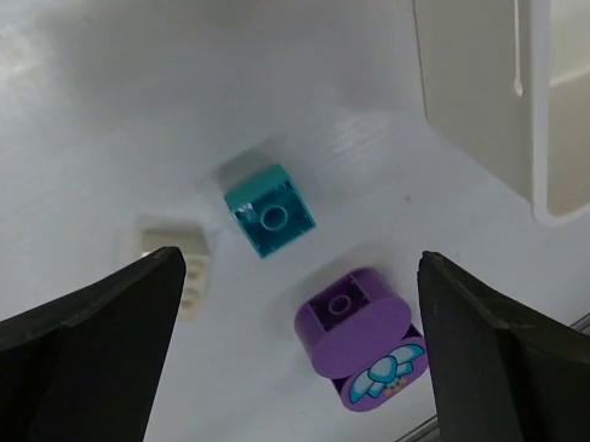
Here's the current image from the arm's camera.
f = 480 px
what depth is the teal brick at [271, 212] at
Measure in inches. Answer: 8.9
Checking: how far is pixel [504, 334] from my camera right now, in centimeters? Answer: 8.0
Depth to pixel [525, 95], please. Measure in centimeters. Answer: 16.3
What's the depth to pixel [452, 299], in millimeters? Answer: 107
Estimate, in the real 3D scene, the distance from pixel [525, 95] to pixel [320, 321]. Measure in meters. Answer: 0.158
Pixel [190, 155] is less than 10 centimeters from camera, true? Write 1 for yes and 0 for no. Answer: 0
